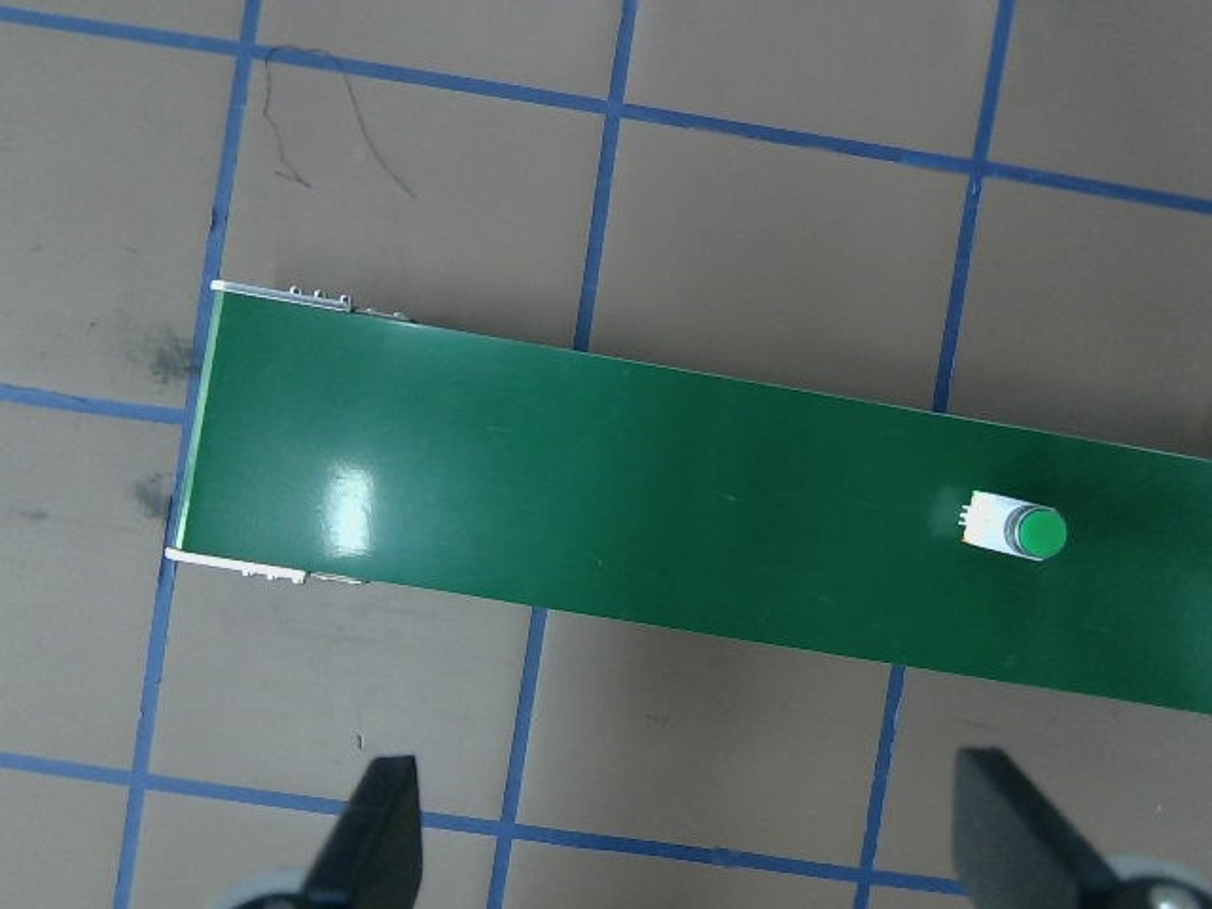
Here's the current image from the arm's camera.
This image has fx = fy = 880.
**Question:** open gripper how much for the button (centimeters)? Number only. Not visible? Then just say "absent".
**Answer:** 3.0

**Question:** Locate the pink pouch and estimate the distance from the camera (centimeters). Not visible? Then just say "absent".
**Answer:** absent

